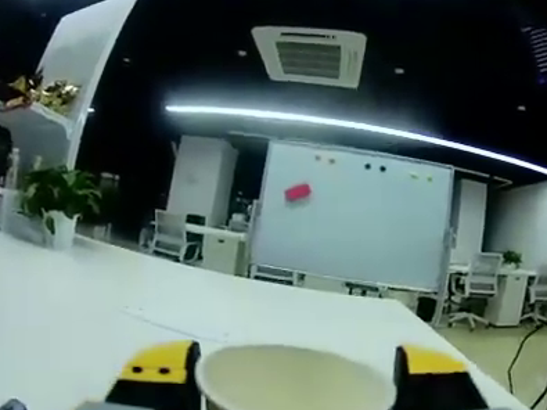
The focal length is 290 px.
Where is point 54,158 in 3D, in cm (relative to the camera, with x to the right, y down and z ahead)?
(-113.4, -23.6, 117.7)

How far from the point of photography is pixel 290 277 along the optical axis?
313.4 cm

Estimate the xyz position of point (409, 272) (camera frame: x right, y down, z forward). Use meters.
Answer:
(0.614, 0.309, 1.203)

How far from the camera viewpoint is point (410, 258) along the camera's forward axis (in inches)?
47.61

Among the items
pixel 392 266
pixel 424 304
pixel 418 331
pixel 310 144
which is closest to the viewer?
pixel 418 331

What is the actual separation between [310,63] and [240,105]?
6.190 feet

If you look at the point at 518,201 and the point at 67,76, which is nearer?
the point at 67,76

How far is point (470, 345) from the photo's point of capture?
7.660 ft

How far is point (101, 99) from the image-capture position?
4166 mm

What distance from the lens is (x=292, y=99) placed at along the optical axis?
377.9 cm

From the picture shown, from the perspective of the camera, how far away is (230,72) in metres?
3.281

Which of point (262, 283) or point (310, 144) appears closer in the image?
point (262, 283)

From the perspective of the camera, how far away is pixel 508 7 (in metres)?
1.238

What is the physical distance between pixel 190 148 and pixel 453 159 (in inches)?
206.83

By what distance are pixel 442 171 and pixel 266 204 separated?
861 millimetres

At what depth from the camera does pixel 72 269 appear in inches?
27.61

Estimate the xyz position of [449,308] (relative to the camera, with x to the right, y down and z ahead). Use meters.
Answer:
(2.584, 1.553, 3.576)

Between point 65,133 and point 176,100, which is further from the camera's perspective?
point 176,100

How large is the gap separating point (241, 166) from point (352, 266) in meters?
5.097

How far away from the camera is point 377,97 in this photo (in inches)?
128.07

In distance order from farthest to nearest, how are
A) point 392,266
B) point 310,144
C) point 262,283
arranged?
point 310,144 → point 392,266 → point 262,283

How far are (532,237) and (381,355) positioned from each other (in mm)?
5768

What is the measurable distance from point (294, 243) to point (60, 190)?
3.347ft
